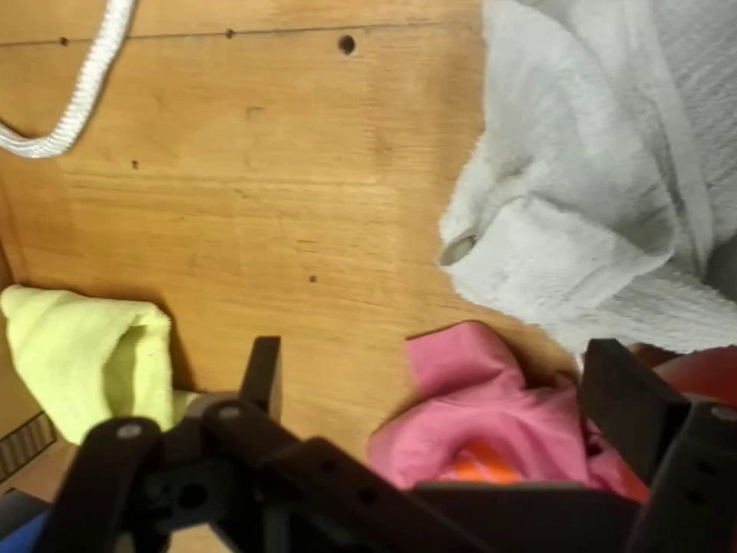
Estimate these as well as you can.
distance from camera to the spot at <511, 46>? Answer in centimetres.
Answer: Approx. 22.7 cm
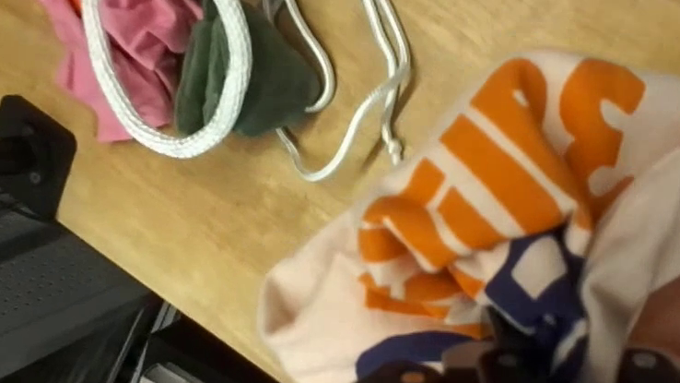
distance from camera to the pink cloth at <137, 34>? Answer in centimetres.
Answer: Approx. 46.0 cm
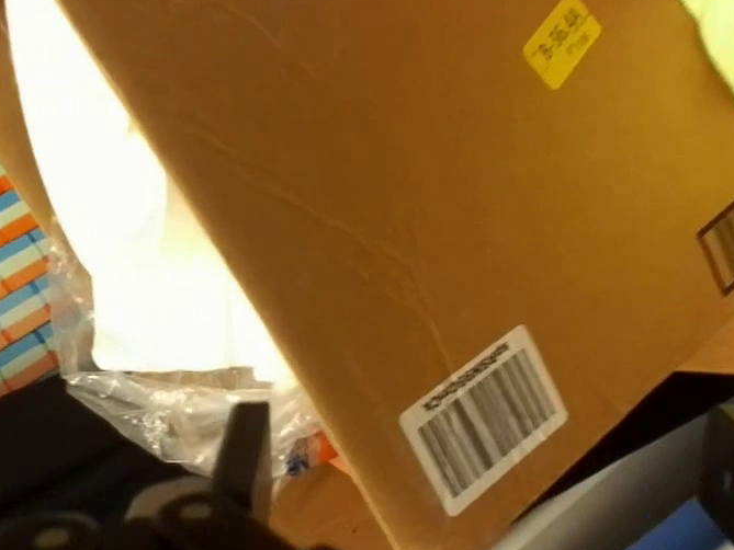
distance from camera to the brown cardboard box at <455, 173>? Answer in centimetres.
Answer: Approx. 36.2 cm
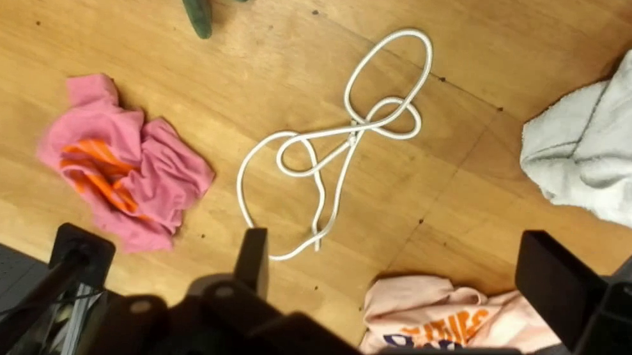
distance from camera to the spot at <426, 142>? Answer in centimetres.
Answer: Approx. 51.0 cm
